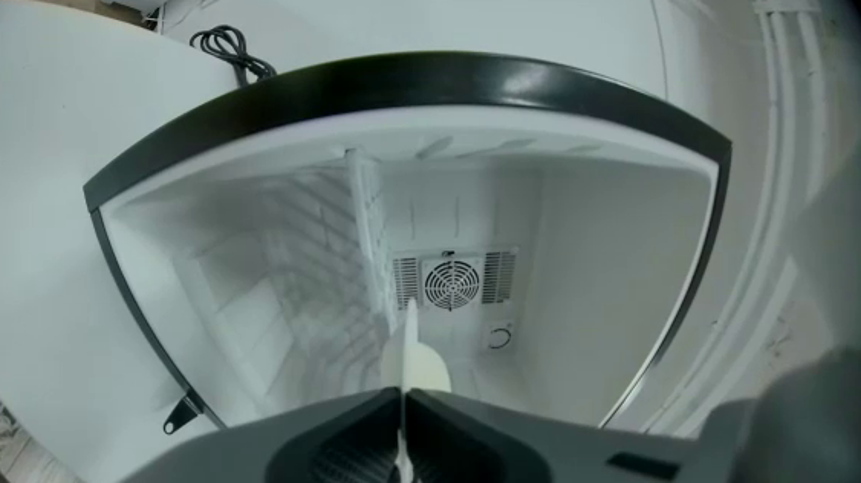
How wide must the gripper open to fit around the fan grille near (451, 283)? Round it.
8 centimetres wide.

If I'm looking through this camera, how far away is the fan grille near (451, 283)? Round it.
I'd estimate 32 centimetres.

